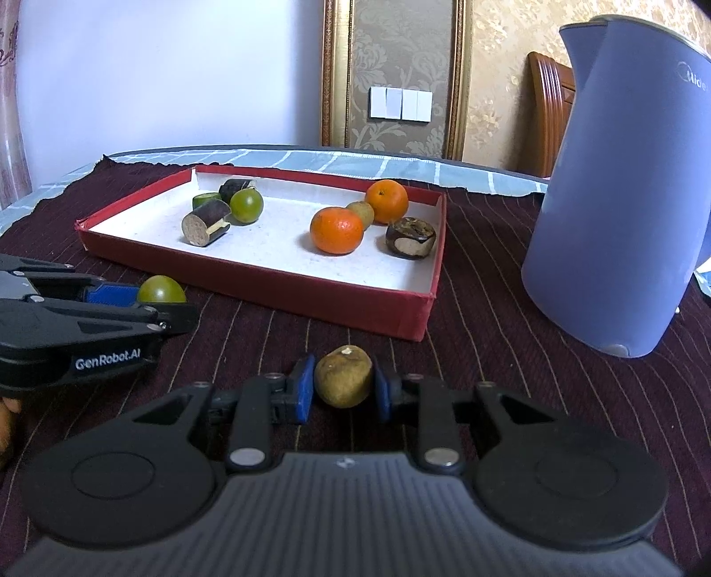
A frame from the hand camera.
Suppose the orange seen at x=337, y=229 gets packed so it sits right over the tall blue kettle. In the photo, does the orange seen at x=337, y=229 move right or left?
=> Right
Would the tall blue kettle be in the half of this photo touching the neighbouring image if the neighbour went on the right?
=> Yes
Sorting items by how far they are from the camera, closest first, does the orange seen at x=337, y=229 come after the tall blue kettle?
=> Yes
Splitting the image down the middle and listing items per half, on which half's list, right or left, does the tray seen at x=248, y=267 not appear?
=> Right
If the two objects were actually the same size, which would look smaller in the image, the tall blue kettle or the green fruit seen at x=245, y=203?
=> The green fruit
